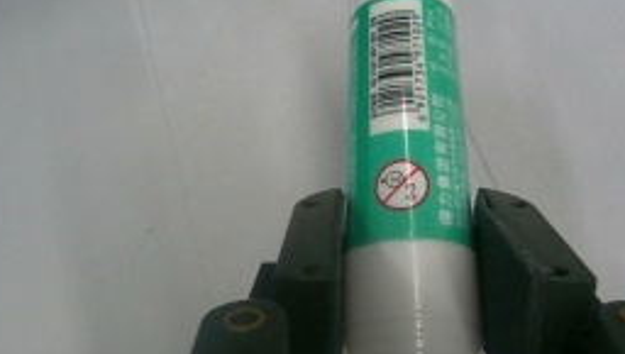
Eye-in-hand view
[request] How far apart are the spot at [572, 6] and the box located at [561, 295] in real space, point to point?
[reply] I'd need a view that shows the box, and this one doesn't.
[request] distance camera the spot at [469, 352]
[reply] 8.2cm
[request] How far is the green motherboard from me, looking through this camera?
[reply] I can't see the green motherboard here.
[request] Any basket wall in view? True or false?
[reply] False
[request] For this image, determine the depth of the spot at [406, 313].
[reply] 8.3cm
